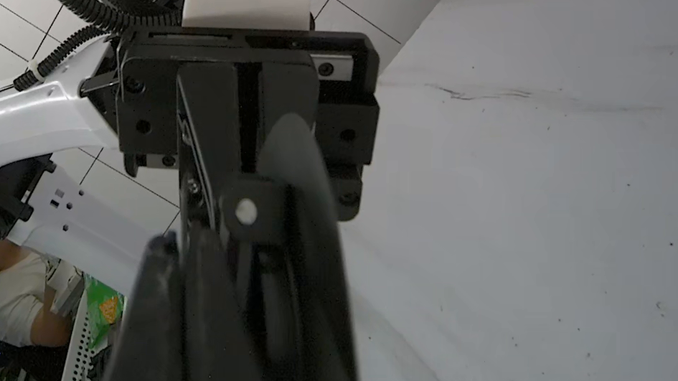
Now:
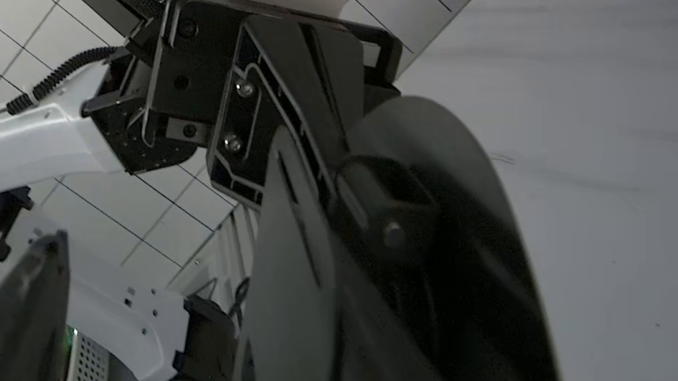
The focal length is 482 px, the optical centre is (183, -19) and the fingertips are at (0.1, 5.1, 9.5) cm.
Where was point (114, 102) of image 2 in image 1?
[108, 83]
